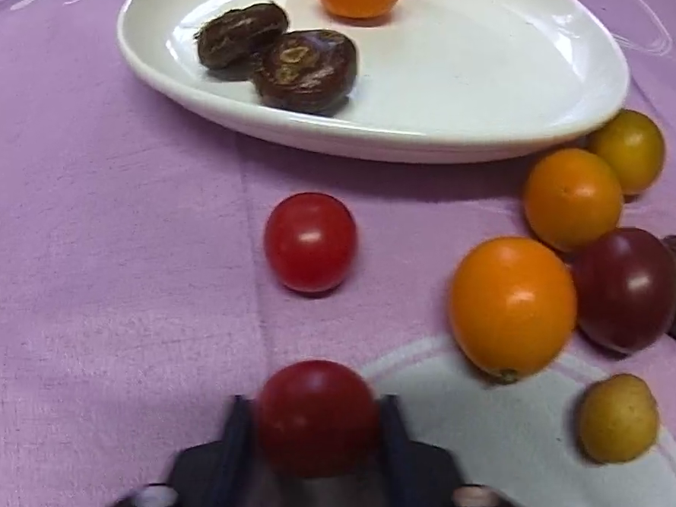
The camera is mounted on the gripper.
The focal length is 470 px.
<question>which one is more distant the white plate at column 486, row 64 or the red tomato at column 317, row 411
Answer in JSON.</question>
<answer>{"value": "white plate"}</answer>
<question>Straight-line distance, the red tomato at column 317, row 411 to the white plate at column 486, row 64, in centimeters? Round it. Answer in JSON.</question>
<answer>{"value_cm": 20}</answer>
<question>Could you tell me the width of the red tomato at column 317, row 411, in centimeters? Round it. Answer in JSON.</question>
<answer>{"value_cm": 3}</answer>
